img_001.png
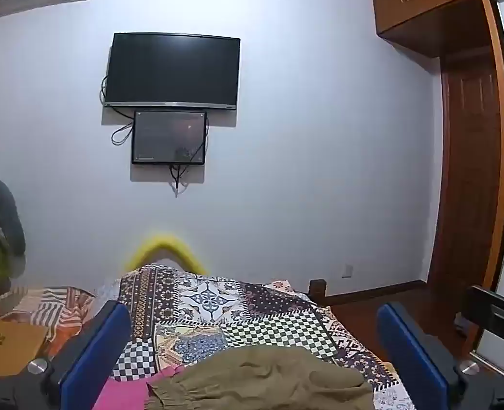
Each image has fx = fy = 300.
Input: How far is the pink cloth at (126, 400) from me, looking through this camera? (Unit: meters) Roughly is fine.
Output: Approx. 0.4 metres
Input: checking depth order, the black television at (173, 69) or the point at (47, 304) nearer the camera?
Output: The point at (47, 304)
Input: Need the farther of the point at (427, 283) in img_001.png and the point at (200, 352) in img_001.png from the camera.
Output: The point at (427, 283) in img_001.png
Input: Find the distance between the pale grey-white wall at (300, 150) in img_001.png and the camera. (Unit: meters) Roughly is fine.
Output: Approx. 1.8 metres
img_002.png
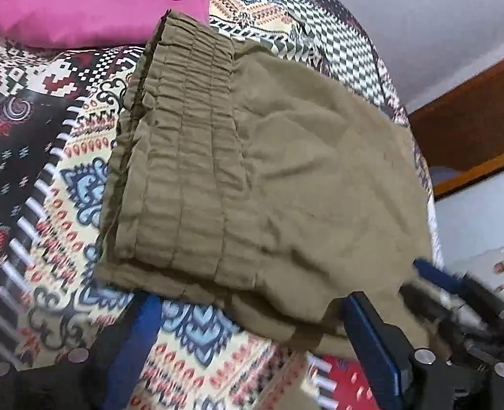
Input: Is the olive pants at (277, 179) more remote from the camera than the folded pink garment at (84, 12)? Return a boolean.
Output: False
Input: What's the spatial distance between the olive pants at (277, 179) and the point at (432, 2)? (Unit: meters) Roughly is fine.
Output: Approx. 2.0 metres
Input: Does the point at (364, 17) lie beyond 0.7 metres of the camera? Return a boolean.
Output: True
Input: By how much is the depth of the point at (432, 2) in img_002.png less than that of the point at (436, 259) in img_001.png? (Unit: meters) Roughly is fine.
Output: 0.9 metres
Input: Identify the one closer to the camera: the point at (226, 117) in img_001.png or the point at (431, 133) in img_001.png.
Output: The point at (226, 117) in img_001.png
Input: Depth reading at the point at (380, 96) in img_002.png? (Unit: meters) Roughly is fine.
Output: Approx. 0.5 metres
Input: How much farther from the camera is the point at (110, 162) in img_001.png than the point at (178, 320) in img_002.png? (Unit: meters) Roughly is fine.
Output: 1.4 metres
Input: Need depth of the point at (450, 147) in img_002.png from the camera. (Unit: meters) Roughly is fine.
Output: Approx. 1.8 metres
